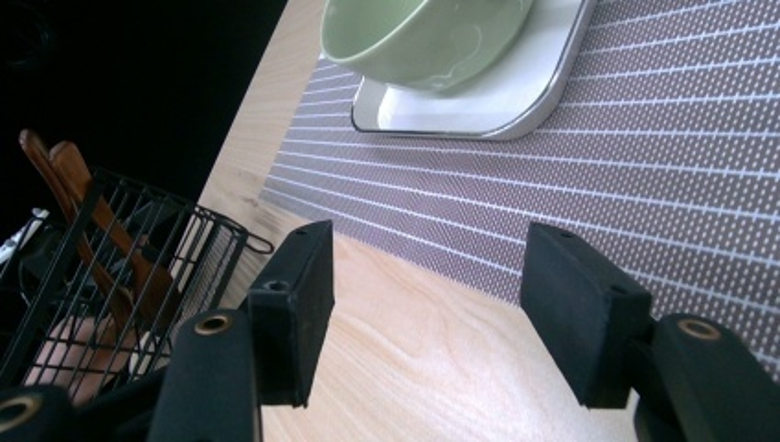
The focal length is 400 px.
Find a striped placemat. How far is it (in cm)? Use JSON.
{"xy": [646, 170], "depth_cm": 14.0}
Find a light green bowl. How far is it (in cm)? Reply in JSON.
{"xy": [414, 43], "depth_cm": 17.0}
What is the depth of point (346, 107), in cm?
32.3
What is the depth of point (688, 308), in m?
0.12
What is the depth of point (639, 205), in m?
0.14
